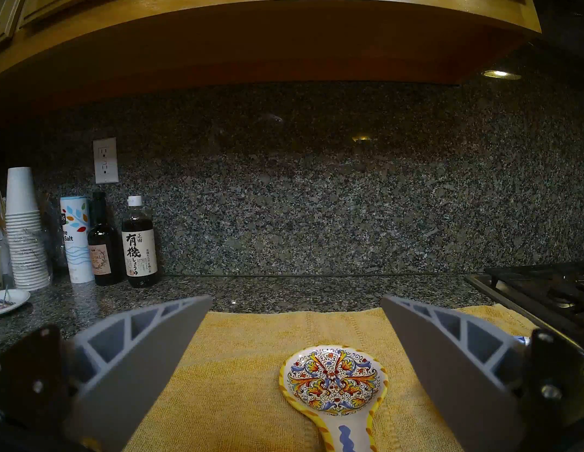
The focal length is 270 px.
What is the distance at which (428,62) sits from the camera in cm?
47.9

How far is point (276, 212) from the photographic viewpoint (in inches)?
24.40

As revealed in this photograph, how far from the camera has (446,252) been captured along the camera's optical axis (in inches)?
24.24

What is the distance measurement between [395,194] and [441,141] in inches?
6.45

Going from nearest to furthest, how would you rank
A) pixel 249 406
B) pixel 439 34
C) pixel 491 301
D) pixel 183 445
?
pixel 183 445 → pixel 249 406 → pixel 439 34 → pixel 491 301

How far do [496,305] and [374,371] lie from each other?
0.316m

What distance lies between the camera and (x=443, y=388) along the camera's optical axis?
0.234 ft

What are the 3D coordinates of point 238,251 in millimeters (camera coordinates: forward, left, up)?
(638, 128, -63)

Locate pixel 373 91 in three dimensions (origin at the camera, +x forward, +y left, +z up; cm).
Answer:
(57.1, -18.4, 30.5)

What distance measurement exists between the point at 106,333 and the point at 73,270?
2.330 ft

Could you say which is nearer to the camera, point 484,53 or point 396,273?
point 484,53

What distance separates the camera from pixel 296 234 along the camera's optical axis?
2.051 ft

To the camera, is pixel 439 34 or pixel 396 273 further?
pixel 396 273

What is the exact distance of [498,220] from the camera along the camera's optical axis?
599 mm

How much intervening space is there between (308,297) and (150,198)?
1.469 ft

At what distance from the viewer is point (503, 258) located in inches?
24.06

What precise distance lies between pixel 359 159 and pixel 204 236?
1.346 feet

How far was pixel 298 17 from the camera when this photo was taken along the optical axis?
341mm

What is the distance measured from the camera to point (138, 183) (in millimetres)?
623

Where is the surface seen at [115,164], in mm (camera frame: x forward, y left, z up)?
(616, 440, 155)

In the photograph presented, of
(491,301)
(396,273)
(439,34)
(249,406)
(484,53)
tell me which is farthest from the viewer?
(396,273)

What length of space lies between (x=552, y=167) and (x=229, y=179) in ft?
2.742

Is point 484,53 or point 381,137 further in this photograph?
point 381,137
